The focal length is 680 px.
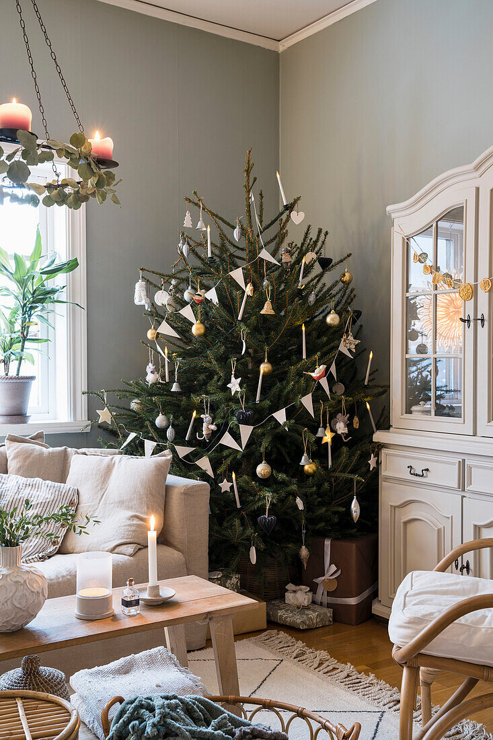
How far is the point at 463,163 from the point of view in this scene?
3070 millimetres

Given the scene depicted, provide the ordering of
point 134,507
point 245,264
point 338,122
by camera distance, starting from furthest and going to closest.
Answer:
point 338,122
point 245,264
point 134,507

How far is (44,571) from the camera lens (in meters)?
2.36

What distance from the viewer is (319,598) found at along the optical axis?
3107 mm

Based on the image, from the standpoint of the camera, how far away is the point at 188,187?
12.8 feet

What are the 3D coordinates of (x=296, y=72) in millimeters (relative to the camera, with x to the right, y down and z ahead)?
(308, -1820, 4141)

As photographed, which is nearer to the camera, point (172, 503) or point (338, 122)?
point (172, 503)

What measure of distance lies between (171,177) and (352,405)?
5.46 ft

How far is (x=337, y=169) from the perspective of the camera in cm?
383

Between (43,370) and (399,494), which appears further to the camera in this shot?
(43,370)

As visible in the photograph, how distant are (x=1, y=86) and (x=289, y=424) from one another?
2.17 meters

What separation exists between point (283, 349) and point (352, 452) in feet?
1.86

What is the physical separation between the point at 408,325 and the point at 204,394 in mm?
957

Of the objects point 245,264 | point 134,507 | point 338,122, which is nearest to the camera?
point 134,507

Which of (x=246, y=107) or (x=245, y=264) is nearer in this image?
(x=245, y=264)

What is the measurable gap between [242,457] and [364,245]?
1366mm

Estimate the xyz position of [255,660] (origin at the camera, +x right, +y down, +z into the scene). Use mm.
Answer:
(33, 1106, 2574)

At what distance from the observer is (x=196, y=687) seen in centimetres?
145

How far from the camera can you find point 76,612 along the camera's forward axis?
170 cm

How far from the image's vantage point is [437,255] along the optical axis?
109 inches

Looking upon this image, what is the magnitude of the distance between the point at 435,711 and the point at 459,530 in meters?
0.68

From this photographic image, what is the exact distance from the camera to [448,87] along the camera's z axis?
316 cm

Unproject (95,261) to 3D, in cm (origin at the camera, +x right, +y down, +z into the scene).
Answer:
(-81, -58, 360)
